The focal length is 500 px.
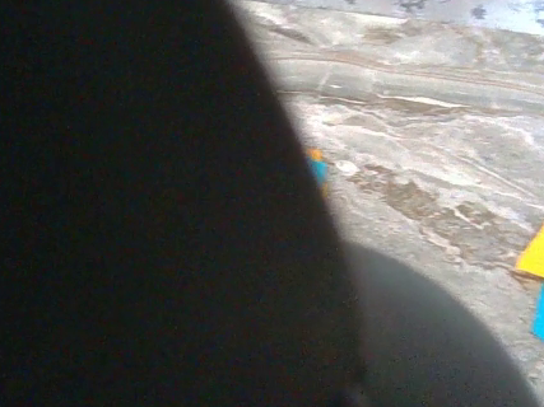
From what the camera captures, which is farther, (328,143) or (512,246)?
(328,143)

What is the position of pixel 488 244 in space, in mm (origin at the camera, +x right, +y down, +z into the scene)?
(135, 26, 309)

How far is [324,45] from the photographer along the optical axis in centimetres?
44.3

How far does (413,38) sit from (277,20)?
130 millimetres

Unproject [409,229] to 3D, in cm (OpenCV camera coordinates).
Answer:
(8.9, 1.7, 32.1)

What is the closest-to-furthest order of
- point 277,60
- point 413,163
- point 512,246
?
point 512,246, point 413,163, point 277,60

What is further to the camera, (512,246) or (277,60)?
(277,60)

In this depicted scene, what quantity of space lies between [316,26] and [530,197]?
0.248m

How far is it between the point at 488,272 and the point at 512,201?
5.9 centimetres

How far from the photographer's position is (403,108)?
387 millimetres

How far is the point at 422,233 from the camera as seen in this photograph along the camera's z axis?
318 mm

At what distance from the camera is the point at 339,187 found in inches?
13.62

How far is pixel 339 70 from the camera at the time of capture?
42.1 cm

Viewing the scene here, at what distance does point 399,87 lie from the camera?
1.319 ft

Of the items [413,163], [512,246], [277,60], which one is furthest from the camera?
[277,60]

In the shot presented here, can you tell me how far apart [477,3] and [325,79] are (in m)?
0.152

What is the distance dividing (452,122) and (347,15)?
0.538 ft

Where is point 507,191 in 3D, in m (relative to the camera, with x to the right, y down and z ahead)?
(0.159, -0.008, 0.331)

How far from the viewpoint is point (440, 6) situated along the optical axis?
0.437 m

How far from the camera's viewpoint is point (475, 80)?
39.8cm

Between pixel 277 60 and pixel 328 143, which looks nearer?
pixel 328 143

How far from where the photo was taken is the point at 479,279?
0.296 meters
